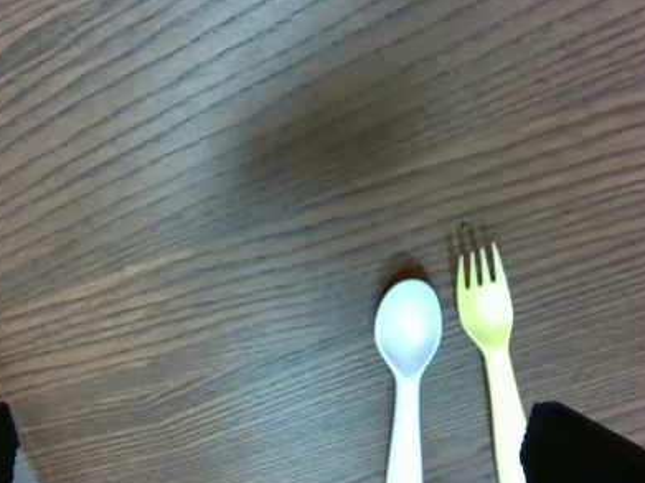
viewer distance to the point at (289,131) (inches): 10
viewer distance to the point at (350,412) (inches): 12
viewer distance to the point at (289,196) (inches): 10
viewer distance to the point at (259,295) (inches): 11
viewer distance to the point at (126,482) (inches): 12
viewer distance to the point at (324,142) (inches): 10
